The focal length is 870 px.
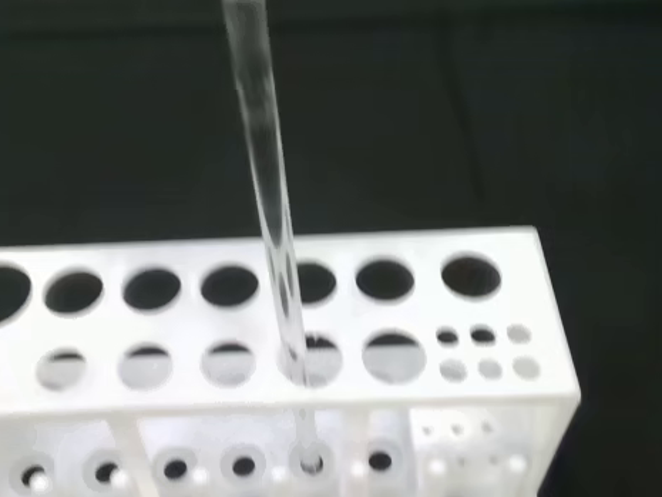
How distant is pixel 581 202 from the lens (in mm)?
457

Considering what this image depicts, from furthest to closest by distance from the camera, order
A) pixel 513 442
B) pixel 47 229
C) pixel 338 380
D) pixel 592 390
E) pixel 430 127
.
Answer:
pixel 430 127 > pixel 47 229 > pixel 592 390 > pixel 513 442 > pixel 338 380

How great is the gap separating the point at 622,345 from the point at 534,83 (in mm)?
178

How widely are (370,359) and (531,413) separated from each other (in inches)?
3.68

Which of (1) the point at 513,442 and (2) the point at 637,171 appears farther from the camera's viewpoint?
(2) the point at 637,171

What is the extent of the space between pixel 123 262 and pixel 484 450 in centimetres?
16.3

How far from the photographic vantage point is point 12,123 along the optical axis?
0.491 meters

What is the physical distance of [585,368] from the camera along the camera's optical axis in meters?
0.397

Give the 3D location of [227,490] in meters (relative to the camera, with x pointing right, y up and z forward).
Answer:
(-0.042, -0.099, 0.353)

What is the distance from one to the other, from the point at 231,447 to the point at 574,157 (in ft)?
0.802

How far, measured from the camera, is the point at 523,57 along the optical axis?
52.7cm

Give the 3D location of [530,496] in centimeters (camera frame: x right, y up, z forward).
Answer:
(7.9, -9.9, 35.2)

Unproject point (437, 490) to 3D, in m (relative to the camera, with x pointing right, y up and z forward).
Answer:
(0.037, -0.085, 0.307)

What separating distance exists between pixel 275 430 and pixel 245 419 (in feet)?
0.046

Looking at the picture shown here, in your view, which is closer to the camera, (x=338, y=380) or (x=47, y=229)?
(x=338, y=380)

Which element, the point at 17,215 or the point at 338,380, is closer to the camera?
the point at 338,380

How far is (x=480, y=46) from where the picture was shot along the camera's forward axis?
0.534 m

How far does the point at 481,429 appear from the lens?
0.361m

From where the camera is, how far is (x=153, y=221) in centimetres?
44.7

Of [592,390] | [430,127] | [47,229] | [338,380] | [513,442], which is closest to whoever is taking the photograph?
[338,380]

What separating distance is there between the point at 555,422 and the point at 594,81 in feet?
0.887

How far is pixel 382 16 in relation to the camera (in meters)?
0.552

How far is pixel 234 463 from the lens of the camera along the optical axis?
364 millimetres
